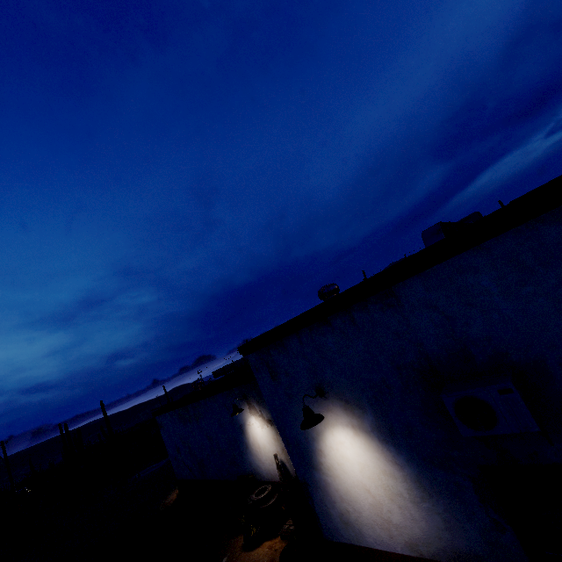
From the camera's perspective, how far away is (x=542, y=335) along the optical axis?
3.13m

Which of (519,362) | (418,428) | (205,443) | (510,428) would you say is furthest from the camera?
(205,443)

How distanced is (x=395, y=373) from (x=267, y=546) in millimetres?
6926

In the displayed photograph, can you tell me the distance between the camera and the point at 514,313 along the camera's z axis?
128 inches

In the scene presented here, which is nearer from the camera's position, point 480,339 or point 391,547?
point 480,339

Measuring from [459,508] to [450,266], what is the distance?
11.3 ft

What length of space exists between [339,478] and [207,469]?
8.79 meters

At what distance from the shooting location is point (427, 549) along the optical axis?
438cm

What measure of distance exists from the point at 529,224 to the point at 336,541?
649cm

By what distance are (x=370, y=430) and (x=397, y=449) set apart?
0.46 metres

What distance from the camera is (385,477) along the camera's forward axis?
4.65m

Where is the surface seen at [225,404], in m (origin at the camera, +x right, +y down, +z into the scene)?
(-2.03, 4.49, 10.22)

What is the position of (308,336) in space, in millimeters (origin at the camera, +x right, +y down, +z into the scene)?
(517, 1042, 5250)

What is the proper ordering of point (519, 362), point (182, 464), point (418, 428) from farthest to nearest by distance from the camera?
point (182, 464)
point (418, 428)
point (519, 362)

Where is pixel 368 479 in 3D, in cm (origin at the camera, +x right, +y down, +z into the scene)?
(152, 345, 488)

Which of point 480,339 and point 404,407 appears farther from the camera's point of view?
point 404,407

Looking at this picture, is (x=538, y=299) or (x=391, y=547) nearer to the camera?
(x=538, y=299)

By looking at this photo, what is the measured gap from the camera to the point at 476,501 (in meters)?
3.82

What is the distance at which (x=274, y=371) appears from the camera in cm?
598

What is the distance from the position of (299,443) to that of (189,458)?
951 cm

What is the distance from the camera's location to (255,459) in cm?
952

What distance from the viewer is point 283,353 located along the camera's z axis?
5.74 meters

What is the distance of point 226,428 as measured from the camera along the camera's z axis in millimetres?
10383
